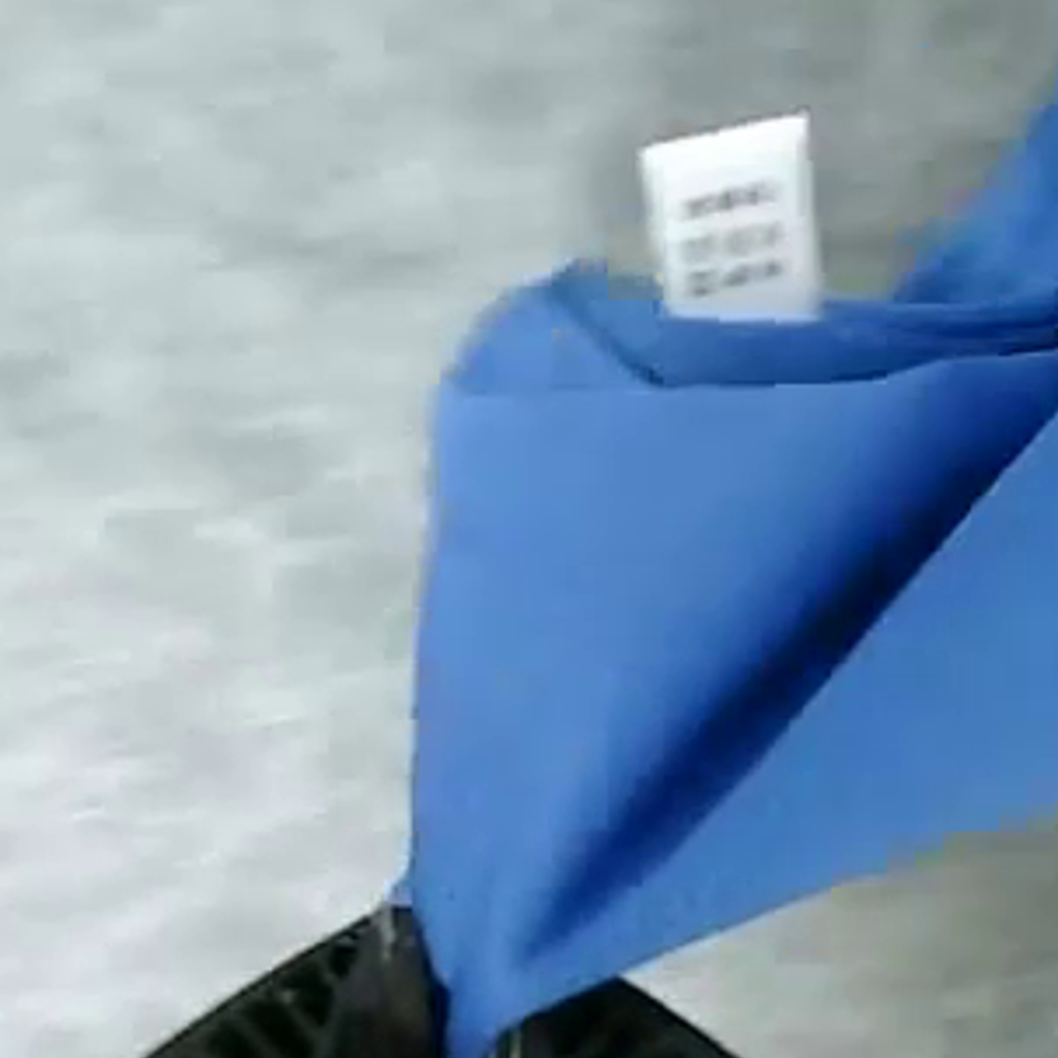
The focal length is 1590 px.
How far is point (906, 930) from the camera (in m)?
0.248
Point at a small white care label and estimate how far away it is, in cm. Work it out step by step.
Location: (728, 218)
Endpoints: (649, 230), (816, 215)
Size in pixels = √((816 − 649)² + (230 − 215)²) = 168 px
Real size ≈ 2.2 cm
Distance = focal length × real size ÷ size in pixels = 1590 × 2.2 ÷ 168 = 20.8 cm
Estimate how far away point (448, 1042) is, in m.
0.126
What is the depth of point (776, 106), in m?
0.210
